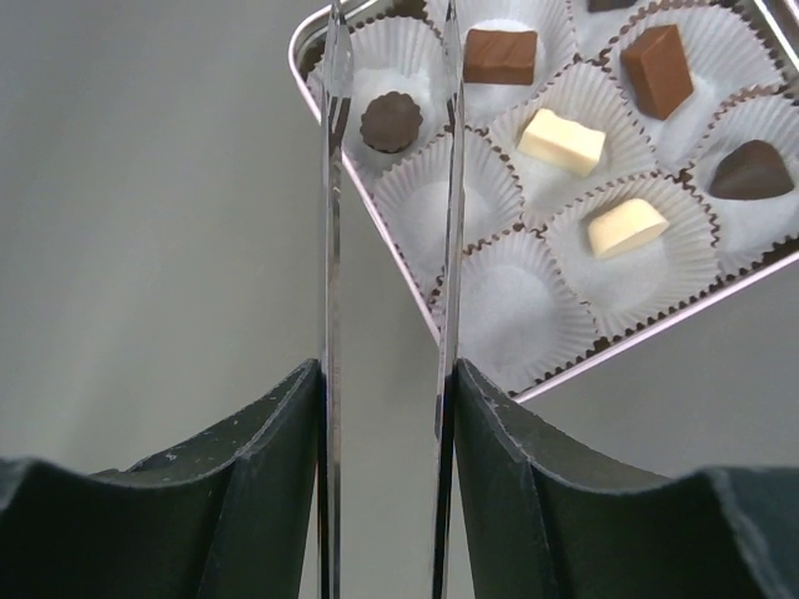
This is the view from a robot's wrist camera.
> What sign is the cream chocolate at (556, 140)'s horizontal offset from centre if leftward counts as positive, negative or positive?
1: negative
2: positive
1
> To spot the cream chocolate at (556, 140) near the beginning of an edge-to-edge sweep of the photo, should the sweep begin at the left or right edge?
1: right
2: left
1
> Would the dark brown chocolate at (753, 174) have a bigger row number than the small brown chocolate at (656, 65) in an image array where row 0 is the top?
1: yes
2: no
1
